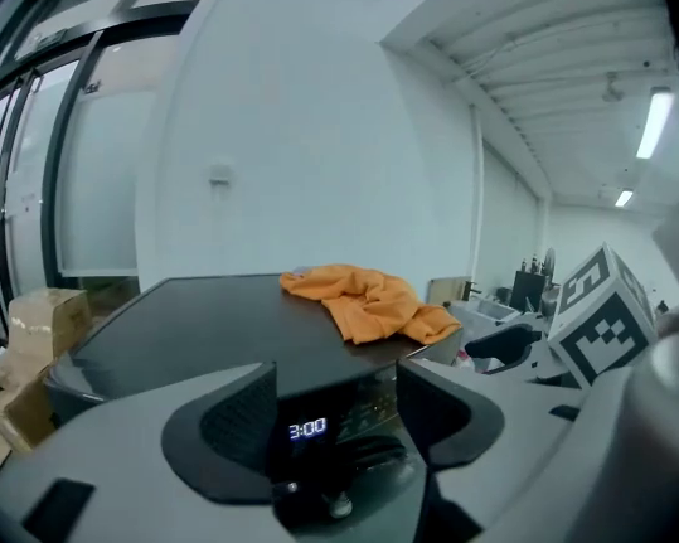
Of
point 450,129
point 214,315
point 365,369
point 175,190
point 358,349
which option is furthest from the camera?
point 450,129

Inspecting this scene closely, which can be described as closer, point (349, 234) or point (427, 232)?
point (349, 234)

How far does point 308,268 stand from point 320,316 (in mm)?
269

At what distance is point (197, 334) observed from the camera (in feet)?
0.724

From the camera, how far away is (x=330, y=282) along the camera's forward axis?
0.413m

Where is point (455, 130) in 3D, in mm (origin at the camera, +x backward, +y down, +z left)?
(-1260, -1209, -997)

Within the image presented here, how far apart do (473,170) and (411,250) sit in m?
1.119

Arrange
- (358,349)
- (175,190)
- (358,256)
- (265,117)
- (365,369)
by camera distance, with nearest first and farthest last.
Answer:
(365,369)
(358,349)
(175,190)
(265,117)
(358,256)

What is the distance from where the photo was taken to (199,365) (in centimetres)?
16.4

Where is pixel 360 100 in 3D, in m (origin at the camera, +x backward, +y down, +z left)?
(-0.881, -0.999, -0.126)

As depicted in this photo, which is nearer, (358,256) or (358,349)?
(358,349)

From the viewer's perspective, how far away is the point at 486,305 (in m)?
1.490

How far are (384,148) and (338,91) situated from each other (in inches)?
16.71

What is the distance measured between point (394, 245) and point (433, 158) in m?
0.749

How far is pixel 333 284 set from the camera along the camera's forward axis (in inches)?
15.94

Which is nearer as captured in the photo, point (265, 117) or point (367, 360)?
point (367, 360)

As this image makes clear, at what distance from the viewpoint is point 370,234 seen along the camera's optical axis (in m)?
1.079

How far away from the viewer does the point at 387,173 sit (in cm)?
104.8

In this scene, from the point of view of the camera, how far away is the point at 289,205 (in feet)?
2.814

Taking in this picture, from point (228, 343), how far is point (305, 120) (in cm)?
102.8

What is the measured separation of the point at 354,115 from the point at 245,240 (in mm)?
901

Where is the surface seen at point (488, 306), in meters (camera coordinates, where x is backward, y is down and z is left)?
(-1.469, 0.325, -1.352)

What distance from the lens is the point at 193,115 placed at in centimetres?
57.5
